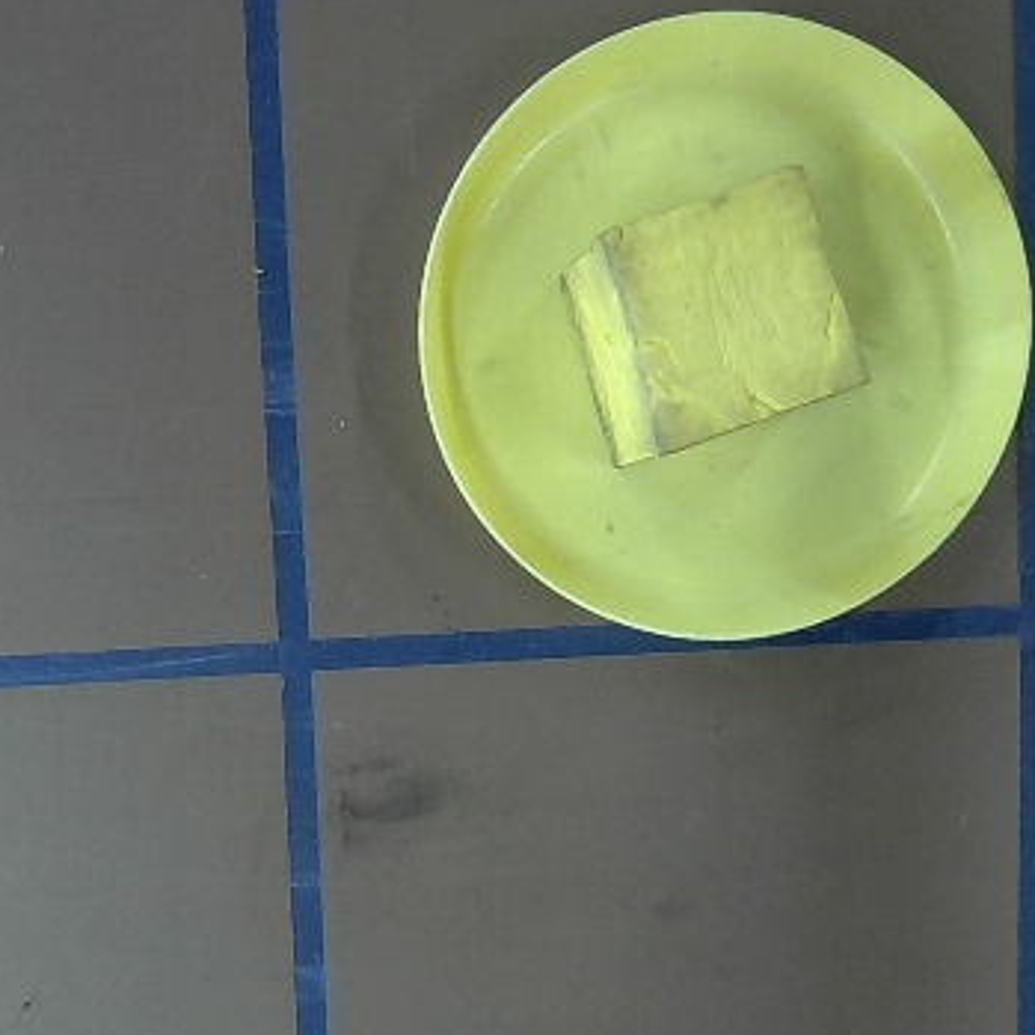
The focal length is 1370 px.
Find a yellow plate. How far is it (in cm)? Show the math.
Position in the image: (760, 532)
Edge pixels: (504, 546), (945, 106)
Size in pixels = sqrt((945 - 504)^2 + (546 - 106)^2) = 623 px
Actual size: about 18.5 cm
Distance = focal length * actual size / size in pixels = 1370 * 18.5 / 623 = 40.7 cm
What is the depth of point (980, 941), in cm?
45.2
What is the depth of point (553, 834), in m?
0.445
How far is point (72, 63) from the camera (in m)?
0.418
